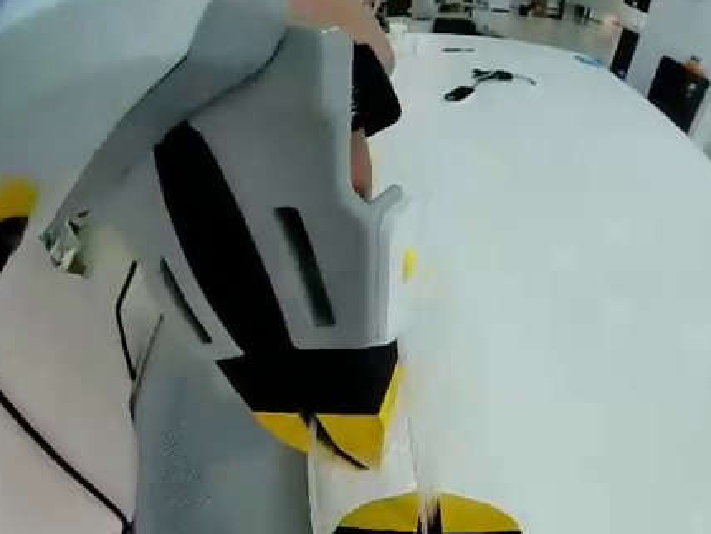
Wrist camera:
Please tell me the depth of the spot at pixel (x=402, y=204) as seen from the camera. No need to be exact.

About 63 millimetres from the camera.

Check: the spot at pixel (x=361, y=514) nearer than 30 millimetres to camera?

No

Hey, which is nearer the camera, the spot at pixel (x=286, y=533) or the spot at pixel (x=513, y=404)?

It's the spot at pixel (x=286, y=533).

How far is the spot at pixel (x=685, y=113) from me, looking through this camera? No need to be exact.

The depth is 1425 millimetres.

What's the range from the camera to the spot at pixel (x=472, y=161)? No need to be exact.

It's roughly 605 millimetres from the lens.

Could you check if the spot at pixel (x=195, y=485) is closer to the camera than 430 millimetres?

Yes

